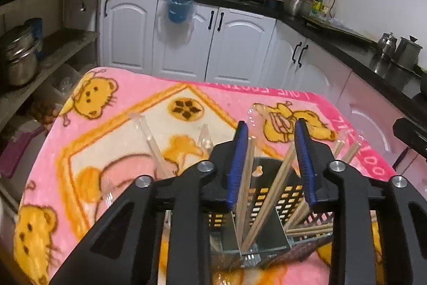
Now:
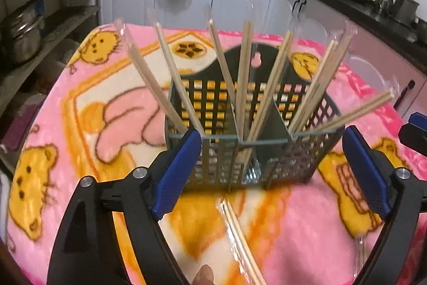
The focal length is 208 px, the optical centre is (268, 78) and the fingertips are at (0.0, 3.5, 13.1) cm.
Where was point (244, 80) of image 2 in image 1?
[245, 190]
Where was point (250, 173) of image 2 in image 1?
[249, 255]
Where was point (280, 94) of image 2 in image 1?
[281, 195]
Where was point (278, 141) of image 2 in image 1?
[277, 248]
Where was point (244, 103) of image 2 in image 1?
[245, 208]
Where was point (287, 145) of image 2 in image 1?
[285, 249]
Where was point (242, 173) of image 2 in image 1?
[241, 257]
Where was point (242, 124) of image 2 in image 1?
[241, 226]
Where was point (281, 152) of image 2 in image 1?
[279, 252]
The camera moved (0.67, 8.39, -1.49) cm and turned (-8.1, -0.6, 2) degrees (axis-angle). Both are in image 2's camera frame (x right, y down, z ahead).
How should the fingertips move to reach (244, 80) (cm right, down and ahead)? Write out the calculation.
In image 1: (245, 190)
Lens distortion: too large to triangulate
Depth by eye ≈ 21.0 cm
Right of the camera = (x - centre x) × depth / focal length = (244 - 268) × 21.0 / 208 = -2.4 cm
Down from the camera = (y - centre y) × depth / focal length = (80 - 78) × 21.0 / 208 = 0.2 cm
Offset = (right, down, depth) - fingertips = (-2.4, 0.2, 21.0) - (0.0, 3.5, 13.1) = (-2.4, -3.3, 7.9) cm
Is that point where the fingertips would close? no
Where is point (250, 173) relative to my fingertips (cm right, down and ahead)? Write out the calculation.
In image 1: (249, 255)
Lens distortion: too large to triangulate
Depth by eye ≈ 23.0 cm
Right of the camera ≈ -2.1 cm
Down from the camera ≈ 11.4 cm
Offset = (right, down, depth) - fingertips = (-2.1, 11.4, 23.0) - (0.0, 3.5, 13.1) = (-2.1, 7.9, 9.9) cm
Is that point where the fingertips would close? no
